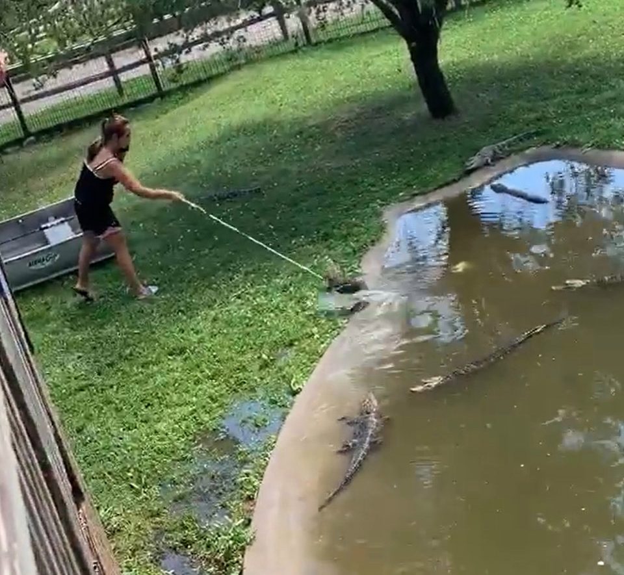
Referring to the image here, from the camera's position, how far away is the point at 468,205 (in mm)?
8633

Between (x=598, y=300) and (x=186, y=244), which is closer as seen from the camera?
(x=598, y=300)

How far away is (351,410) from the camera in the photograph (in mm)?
5965

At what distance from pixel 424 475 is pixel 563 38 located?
8930mm

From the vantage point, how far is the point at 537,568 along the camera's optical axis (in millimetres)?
4434

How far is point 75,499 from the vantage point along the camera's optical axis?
414cm

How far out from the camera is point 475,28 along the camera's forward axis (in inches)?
593

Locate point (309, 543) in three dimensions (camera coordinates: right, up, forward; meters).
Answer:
(-0.01, -1.28, 4.95)

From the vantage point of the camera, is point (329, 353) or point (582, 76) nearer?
point (329, 353)

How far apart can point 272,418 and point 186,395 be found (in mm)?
745

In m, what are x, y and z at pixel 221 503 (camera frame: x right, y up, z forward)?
(-0.49, -1.18, 5.38)

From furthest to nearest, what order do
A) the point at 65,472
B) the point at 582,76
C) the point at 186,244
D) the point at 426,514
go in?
the point at 582,76, the point at 186,244, the point at 426,514, the point at 65,472

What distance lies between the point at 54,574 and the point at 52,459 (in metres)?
0.99

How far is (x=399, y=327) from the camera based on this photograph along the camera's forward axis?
6836 mm

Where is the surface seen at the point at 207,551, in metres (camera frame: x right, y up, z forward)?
(-0.53, -1.33, 4.98)

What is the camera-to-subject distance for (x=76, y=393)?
22.9 ft

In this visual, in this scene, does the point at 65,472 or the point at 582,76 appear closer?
the point at 65,472

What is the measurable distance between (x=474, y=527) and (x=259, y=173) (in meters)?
6.52

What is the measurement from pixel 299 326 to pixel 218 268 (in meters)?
1.59

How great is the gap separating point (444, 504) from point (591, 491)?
2.39ft

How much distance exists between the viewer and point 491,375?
5984 millimetres

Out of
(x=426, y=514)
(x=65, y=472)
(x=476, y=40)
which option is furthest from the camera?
(x=476, y=40)

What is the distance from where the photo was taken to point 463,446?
5.45 metres
